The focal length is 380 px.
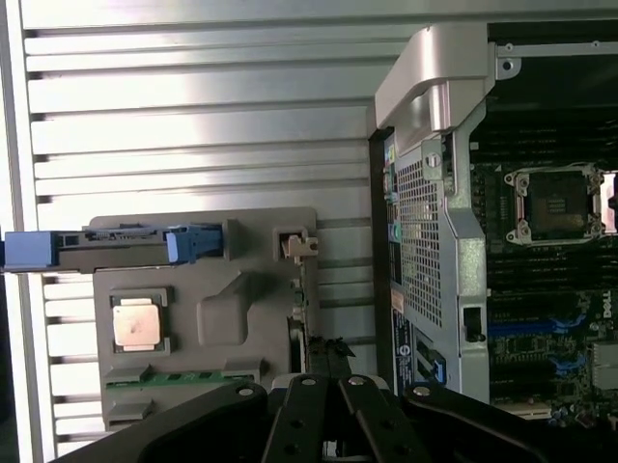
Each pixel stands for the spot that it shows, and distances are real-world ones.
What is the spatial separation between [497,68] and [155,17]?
32.3cm

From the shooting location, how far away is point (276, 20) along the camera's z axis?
370mm

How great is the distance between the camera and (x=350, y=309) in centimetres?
38.1

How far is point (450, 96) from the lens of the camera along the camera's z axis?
211mm

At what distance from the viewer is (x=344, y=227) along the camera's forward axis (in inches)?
14.91

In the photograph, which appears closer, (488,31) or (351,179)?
(488,31)

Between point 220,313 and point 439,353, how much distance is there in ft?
0.465

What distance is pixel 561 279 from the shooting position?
1.199 ft

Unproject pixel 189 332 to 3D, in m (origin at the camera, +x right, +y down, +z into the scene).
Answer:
(-0.115, 0.094, 0.369)

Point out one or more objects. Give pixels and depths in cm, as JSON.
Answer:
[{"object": "gpu", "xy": [300, 328], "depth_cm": 30.4}]

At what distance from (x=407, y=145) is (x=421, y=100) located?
0.187 feet

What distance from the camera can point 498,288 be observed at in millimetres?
364

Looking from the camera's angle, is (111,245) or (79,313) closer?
(111,245)

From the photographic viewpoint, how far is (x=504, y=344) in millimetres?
368

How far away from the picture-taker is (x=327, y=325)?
1.253ft

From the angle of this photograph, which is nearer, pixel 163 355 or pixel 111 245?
pixel 111 245

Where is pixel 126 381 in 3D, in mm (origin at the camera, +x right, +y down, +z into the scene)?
(-167, 134, 347)

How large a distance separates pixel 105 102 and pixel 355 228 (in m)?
0.276
